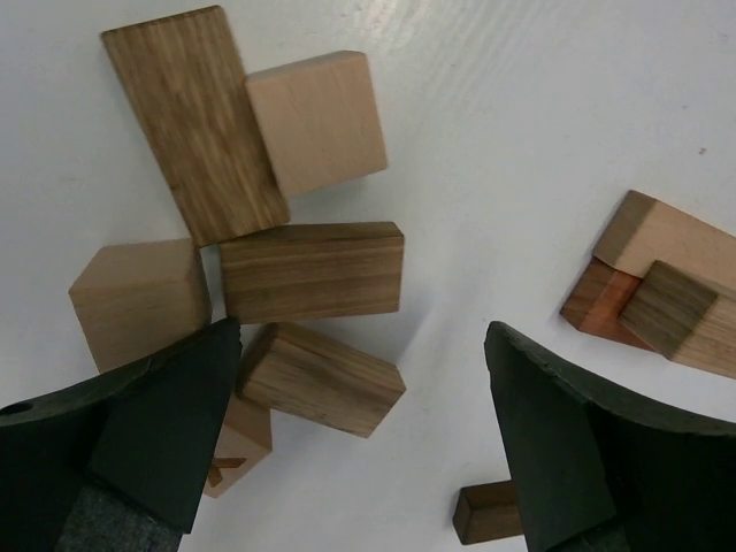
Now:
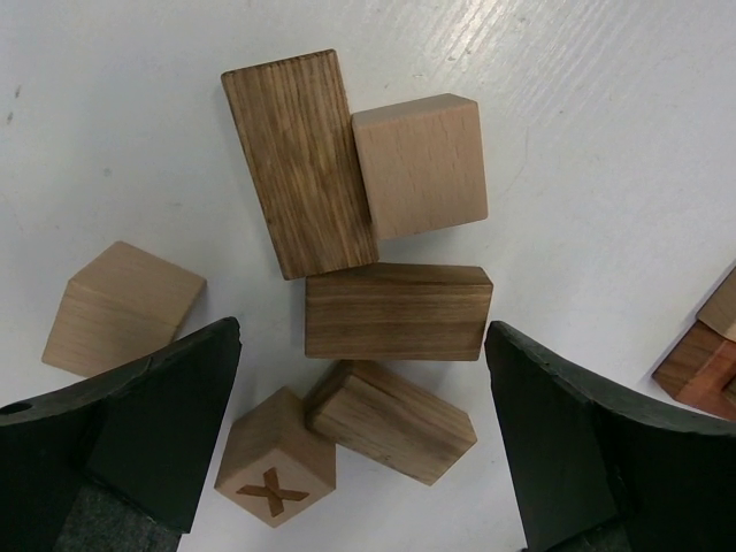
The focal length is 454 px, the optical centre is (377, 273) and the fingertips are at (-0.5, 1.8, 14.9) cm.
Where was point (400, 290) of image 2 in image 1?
[315, 249]
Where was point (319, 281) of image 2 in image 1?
[232, 246]
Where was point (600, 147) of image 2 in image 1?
[492, 98]
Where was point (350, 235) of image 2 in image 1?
[258, 197]
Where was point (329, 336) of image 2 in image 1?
[249, 301]
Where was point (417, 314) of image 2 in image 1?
[334, 272]
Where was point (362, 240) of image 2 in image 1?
[272, 202]
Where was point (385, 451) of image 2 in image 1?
[319, 410]
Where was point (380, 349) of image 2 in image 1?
[301, 309]
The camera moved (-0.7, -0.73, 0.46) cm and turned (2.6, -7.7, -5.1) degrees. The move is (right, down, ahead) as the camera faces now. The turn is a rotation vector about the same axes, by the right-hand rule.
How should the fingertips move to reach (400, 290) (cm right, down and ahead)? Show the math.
Same point in image 1: (315, 249)
Lens distortion: small
Corrected for the turn = (315, 249) rotated by (-2.6, 7.7, 5.1) degrees = (378, 267)
Parallax in y = 267 - 290 = -23 px
Pixels from centre = 267 - 273 = -6 px
Depth = (focal length × move down - pixels from centre × move ahead) / parallax = (454 × (-0.73) - (-6) × 0.46) / (-23) = (-331.42 - (-2.76)) / (-23) = -328.66 / (-23) = 14.3 cm
Right of the camera = (x - centre x) × depth / focal length = (400 - 377) × 14.3 / 454 = 0.7 cm
Down from the camera = (y - centre y) × depth / focal length = (290 - 273) × 14.3 / 454 = 0.5 cm
From the fingertips = (right, down, depth) - fingertips = (0.7, 0.5, 14.3) - (-0.5, 1.8, 14.9) = (1.2, -1.3, -0.6) cm
Between the fingers? maybe
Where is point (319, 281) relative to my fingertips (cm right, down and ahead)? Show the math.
Same point in image 1: (232, 246)
Lens distortion: small
Corrected for the turn = (232, 246) rotated by (-2.6, 7.7, 5.1) degrees = (299, 257)
Parallax in y = 257 - 281 = -24 px
Pixels from centre = 257 - 273 = -16 px
Depth = (focal length × move down - pixels from centre × move ahead) / parallax = (454 × (-0.73) - (-16) × 0.46) / (-24) = (-331.42 - (-7.36)) / (-24) = -324.06 / (-24) = 13.5 cm
Right of the camera = (x - centre x) × depth / focal length = (319 - 377) × 13.5 / 454 = -1.7 cm
Down from the camera = (y - centre y) × depth / focal length = (281 - 273) × 13.5 / 454 = 0.2 cm
From the fingertips = (right, down, depth) - fingertips = (-1.7, 0.2, 13.5) - (-0.5, 1.8, 14.9) = (-1.2, -1.6, -1.4) cm
Between the fingers? no
